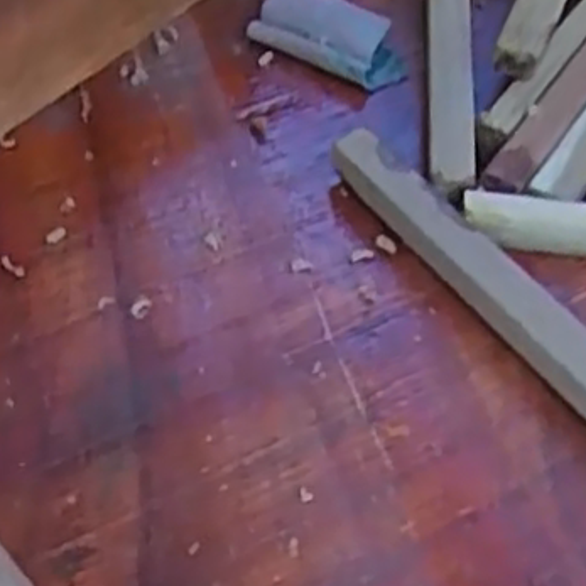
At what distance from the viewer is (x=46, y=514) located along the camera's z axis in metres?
0.254

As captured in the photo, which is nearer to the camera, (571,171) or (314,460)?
(314,460)

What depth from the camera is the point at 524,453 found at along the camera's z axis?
0.890 feet

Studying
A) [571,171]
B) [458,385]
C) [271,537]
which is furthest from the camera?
[571,171]

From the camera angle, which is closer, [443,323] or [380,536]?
[380,536]

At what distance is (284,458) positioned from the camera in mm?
267

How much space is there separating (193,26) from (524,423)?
0.562 ft

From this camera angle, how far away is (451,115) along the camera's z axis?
32.4cm

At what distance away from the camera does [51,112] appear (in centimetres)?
33.7

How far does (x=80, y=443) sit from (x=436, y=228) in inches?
4.05

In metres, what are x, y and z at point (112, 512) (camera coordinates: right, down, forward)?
(-0.040, 0.049, 0.255)

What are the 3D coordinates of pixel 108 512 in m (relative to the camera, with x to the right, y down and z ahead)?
(-0.041, 0.049, 0.256)

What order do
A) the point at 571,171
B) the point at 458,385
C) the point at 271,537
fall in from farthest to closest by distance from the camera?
the point at 571,171
the point at 458,385
the point at 271,537

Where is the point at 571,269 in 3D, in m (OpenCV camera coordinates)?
(0.075, -0.006, 0.308)

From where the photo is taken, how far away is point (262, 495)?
10.25 inches

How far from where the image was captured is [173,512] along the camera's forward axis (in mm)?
256

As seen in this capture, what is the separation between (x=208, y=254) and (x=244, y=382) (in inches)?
1.63

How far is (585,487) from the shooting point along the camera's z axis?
0.266 metres

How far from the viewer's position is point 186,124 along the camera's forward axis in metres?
0.337

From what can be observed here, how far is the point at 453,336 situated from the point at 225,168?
0.083m

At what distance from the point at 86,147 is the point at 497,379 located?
13.3cm

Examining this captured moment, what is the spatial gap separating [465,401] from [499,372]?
1.4 cm
